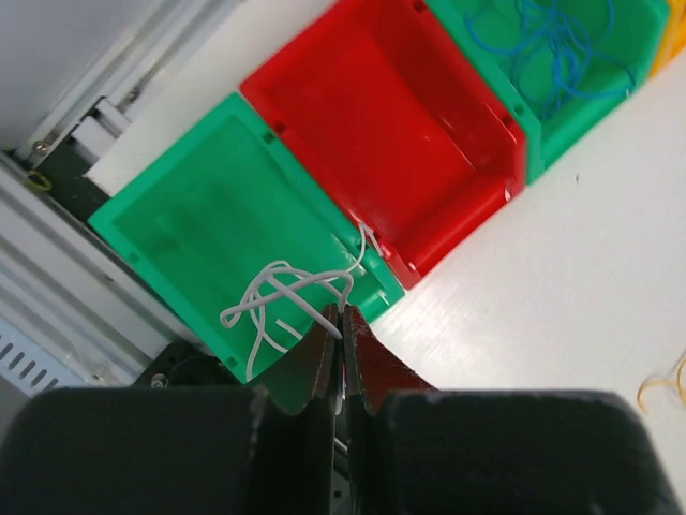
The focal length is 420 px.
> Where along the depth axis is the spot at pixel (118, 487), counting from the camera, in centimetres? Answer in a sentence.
The photo places the spot at pixel (118, 487) at a depth of 2.9 cm.
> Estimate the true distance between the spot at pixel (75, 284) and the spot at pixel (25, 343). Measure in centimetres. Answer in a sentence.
The 3D distance between the spot at pixel (75, 284) and the spot at pixel (25, 343) comes to 6.4 cm.
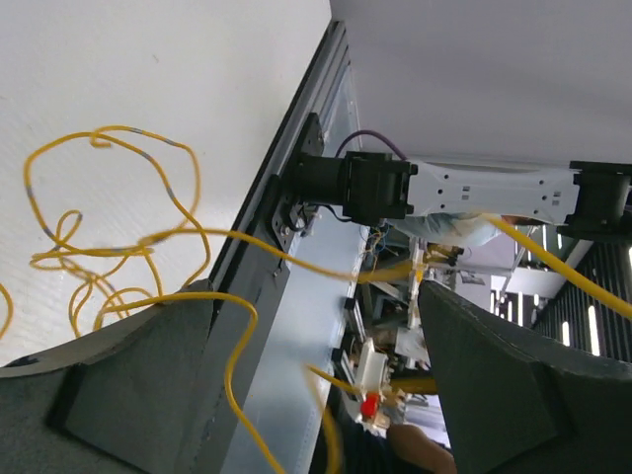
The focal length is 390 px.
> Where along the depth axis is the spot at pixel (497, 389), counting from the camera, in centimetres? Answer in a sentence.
The photo places the spot at pixel (497, 389) at a depth of 8.3 cm.
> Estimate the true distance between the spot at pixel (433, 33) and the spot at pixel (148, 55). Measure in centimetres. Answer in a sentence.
The 3D distance between the spot at pixel (433, 33) and the spot at pixel (148, 55) comes to 52.2 cm.
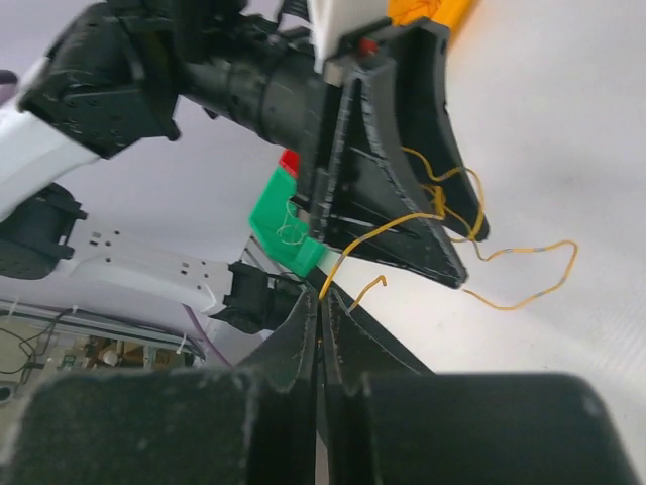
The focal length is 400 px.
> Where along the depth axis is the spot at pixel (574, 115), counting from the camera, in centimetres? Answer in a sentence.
The photo places the spot at pixel (574, 115) at a depth of 37.6 cm.
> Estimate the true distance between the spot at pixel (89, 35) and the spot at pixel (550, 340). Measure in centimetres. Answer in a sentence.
The 3D distance between the spot at pixel (89, 35) and the spot at pixel (550, 340) comes to 38.6 cm.
